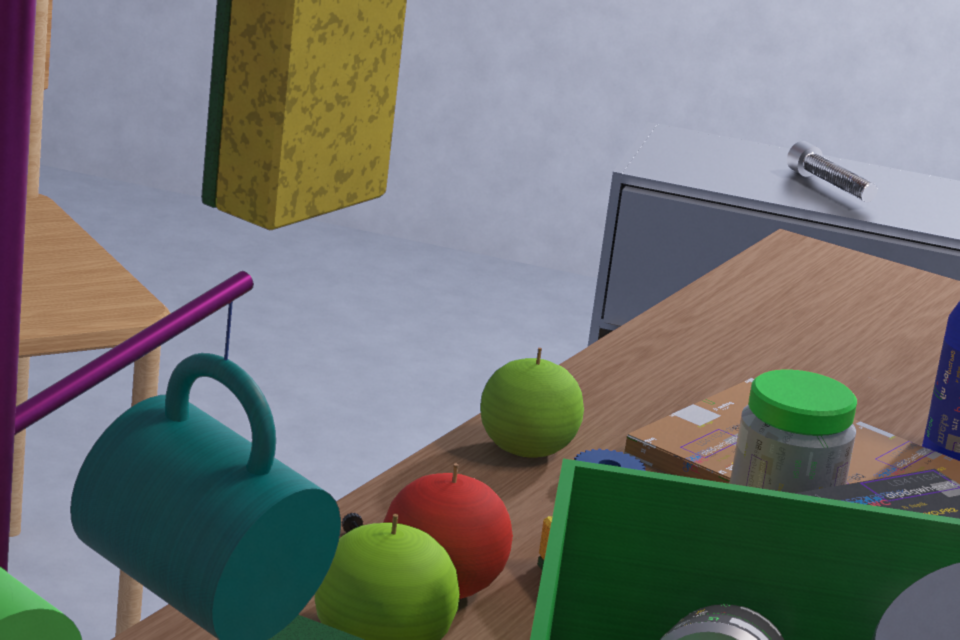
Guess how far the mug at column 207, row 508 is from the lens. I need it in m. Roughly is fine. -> 1.0
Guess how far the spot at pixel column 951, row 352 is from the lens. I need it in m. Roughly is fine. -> 1.5
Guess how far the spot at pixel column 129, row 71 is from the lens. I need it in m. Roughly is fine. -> 4.3
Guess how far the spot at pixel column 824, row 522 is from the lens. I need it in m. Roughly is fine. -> 1.2
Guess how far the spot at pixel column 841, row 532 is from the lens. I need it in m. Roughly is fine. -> 1.2
